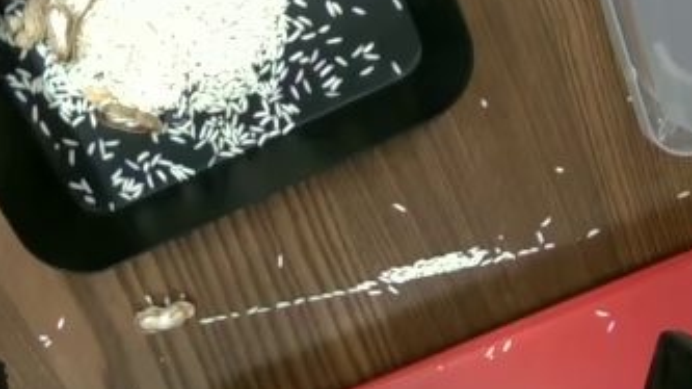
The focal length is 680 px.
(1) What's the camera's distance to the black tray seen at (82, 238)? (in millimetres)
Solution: 283 millimetres
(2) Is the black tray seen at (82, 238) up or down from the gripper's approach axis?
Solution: down
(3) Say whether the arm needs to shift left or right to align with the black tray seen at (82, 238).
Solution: left
